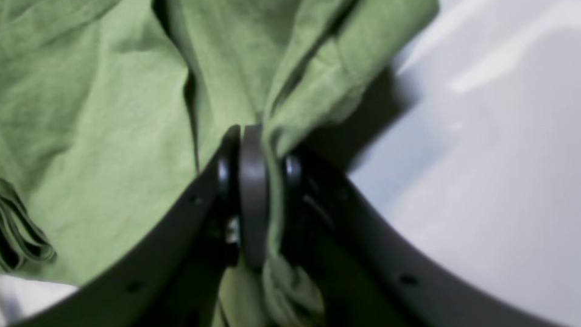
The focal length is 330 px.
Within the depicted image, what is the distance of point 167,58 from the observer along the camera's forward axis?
0.141 metres

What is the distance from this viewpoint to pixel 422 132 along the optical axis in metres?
0.113

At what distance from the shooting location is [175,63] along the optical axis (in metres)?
0.140

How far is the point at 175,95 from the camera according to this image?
14.0 centimetres

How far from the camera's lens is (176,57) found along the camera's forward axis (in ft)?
0.459

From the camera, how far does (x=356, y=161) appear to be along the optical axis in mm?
124

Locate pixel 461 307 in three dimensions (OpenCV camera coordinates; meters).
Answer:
(0.026, 0.022, 0.053)

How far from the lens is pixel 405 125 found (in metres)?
0.115

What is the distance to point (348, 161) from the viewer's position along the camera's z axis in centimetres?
12.5

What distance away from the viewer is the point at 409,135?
0.378ft
